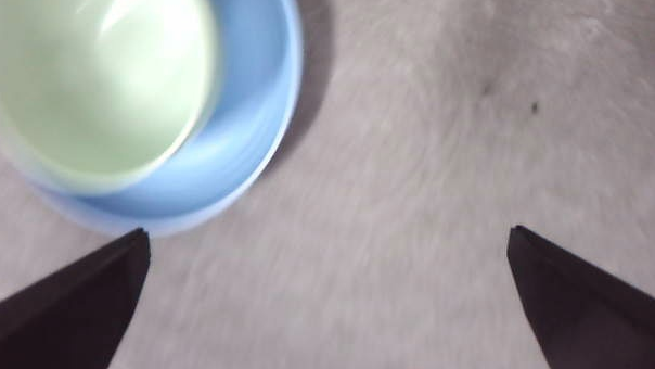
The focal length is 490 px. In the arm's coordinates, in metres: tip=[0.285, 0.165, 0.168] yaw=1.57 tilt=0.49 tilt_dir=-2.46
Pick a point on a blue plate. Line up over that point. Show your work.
Blue plate: at (213, 170)
Going straight down, the gripper lands at: (414, 182)
Offset right in the picture ≈ -0.115 m
Offset up in the picture ≈ 0.003 m
Picture right, in the arm's axes = (cos(yaw), sin(yaw)) = (cos(1.57), sin(1.57)) = (0.001, 1.000)
Picture up, in the arm's axes = (-sin(yaw), cos(yaw)) = (-1.000, 0.001)
Move = offset right · picture right + offset up · picture up = -0.115 · (0.001, 1.000) + 0.003 · (-1.000, 0.001) = (-0.003, -0.115) m
Goal = tip + move = (0.285, 0.165) + (-0.003, -0.115) = (0.282, 0.050) m
Length of the move = √((-0.003)² + (-0.115)²) = 0.115 m
Lined up already (within 0.02 m)? 0.115 ≥ 0.02, so no
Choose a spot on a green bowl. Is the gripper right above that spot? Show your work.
Green bowl: at (99, 51)
Going straight down, the gripper lands at: (414, 182)
Offset right in the picture ≈ -0.184 m
Offset up in the picture ≈ 0.072 m
Picture right, in the arm's axes = (cos(yaw), sin(yaw)) = (cos(1.57), sin(1.57)) = (0.001, 1.000)
Picture up, in the arm's axes = (-sin(yaw), cos(yaw)) = (-1.000, 0.001)
Move = offset right · picture right + offset up · picture up = -0.184 · (0.001, 1.000) + 0.072 · (-1.000, 0.001) = (-0.072, -0.184) m
Goal = tip + move = (0.285, 0.165) + (-0.072, -0.184) = (0.213, -0.019) m
Length of the move = √((-0.072)² + (-0.184)²) = 0.198 m
Lined up (within 0.02 m)? 0.198 ≥ 0.02, so no
